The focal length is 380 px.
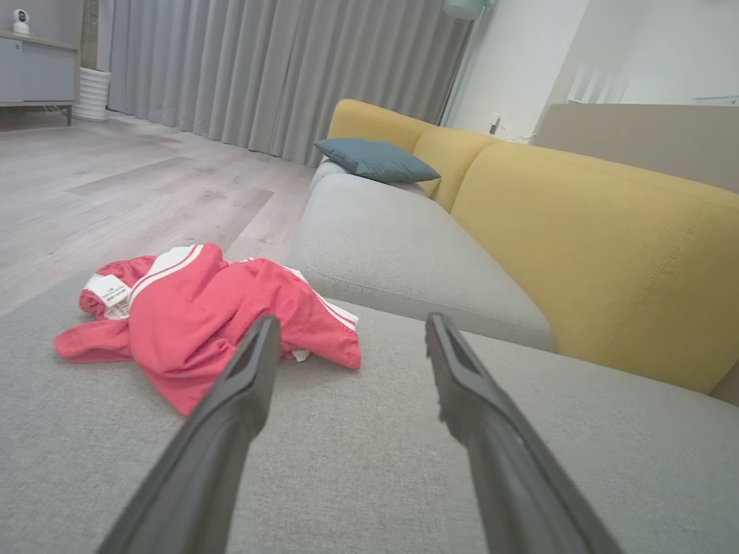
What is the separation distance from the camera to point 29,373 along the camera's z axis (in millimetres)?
261

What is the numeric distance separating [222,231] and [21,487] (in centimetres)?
146.8

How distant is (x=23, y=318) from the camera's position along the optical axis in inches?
12.64

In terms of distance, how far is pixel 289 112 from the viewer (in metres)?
3.497

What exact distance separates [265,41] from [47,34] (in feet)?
5.236

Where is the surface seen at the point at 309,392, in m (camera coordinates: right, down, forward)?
(-0.052, 0.100, 0.319)

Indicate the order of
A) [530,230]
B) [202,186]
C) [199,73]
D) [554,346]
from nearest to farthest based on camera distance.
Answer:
[554,346], [530,230], [202,186], [199,73]

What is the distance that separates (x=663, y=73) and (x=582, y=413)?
1696 millimetres

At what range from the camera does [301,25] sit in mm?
3246

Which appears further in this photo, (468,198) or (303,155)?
(303,155)

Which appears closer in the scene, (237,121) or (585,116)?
(585,116)

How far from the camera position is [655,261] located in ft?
2.184

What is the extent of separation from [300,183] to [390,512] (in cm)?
278.5

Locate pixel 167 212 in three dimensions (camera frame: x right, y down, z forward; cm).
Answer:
(-86.2, -27.5, 156.8)

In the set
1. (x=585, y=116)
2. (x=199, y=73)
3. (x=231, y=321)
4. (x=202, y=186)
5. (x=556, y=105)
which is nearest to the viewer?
(x=231, y=321)

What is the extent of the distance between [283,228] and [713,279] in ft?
5.079

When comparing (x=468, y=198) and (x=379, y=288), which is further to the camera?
(x=468, y=198)

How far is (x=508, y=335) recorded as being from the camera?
2.387ft

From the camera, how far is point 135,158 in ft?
7.133

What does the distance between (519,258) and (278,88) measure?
314.0 centimetres

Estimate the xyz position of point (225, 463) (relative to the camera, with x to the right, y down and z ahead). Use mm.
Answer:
(-25, 33, 63)

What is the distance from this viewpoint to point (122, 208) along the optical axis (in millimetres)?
1471

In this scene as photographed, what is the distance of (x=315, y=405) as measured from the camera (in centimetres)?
30.6
